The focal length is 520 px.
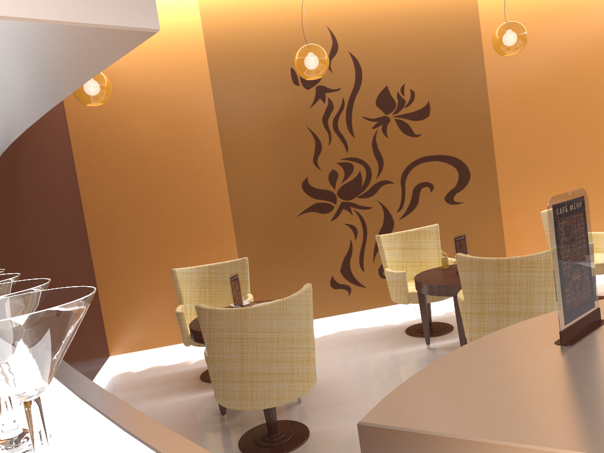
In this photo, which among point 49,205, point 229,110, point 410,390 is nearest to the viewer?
point 410,390

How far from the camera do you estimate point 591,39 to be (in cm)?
614

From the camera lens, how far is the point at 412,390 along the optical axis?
4.28 ft

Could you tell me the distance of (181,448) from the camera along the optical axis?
20.4 inches

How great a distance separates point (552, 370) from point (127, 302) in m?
5.00

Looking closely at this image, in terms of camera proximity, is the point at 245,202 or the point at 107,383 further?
the point at 245,202

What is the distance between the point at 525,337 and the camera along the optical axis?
1.56 metres

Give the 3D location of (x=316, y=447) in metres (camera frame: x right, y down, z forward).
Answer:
(0.09, 1.38, 3.27)

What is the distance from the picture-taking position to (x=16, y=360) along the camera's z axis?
42 cm

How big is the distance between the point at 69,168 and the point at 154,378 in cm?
225

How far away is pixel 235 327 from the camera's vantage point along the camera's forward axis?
119 inches

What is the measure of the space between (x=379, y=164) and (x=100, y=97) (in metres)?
3.05

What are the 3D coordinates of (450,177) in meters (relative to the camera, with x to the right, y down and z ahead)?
(1.71, -0.56, 6.01)

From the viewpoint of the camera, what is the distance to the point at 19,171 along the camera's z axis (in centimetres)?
381

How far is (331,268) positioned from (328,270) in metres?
0.03

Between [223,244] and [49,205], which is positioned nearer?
[49,205]

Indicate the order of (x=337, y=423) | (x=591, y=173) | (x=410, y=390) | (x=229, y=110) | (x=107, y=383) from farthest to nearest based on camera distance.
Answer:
1. (x=591, y=173)
2. (x=229, y=110)
3. (x=107, y=383)
4. (x=337, y=423)
5. (x=410, y=390)

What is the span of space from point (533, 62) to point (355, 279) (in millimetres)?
3250

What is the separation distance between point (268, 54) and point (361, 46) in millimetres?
1036

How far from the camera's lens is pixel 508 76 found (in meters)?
6.03

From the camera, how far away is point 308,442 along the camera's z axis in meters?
3.35

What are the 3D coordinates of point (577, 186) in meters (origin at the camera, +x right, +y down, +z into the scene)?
(3.28, -0.47, 6.24)
